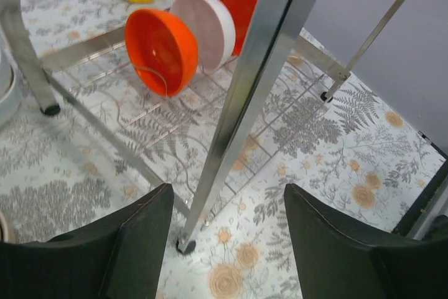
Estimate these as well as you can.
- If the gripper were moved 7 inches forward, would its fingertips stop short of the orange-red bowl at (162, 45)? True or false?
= true
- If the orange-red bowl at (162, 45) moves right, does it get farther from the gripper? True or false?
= false
